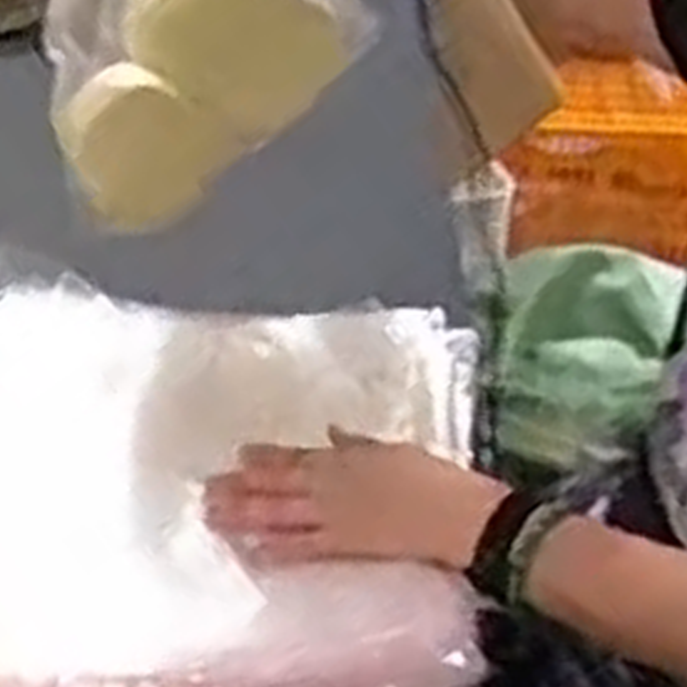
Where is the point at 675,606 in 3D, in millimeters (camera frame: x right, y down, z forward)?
(201, 160, 1069)

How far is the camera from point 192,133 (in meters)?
1.221

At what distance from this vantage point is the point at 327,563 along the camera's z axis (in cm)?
110.3

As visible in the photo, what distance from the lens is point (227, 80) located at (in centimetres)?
122.5

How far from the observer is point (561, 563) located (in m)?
1.080

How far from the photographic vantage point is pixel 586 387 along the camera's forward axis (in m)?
2.038

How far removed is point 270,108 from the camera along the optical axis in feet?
4.106

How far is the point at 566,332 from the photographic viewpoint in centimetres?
222.3

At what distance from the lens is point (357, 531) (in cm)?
114.5

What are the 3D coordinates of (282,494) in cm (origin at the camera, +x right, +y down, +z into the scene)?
(-4.2, 10.2, 116.8)

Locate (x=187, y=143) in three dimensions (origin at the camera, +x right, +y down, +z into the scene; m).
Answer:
(-0.111, -0.142, 1.221)

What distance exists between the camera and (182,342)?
1274 mm
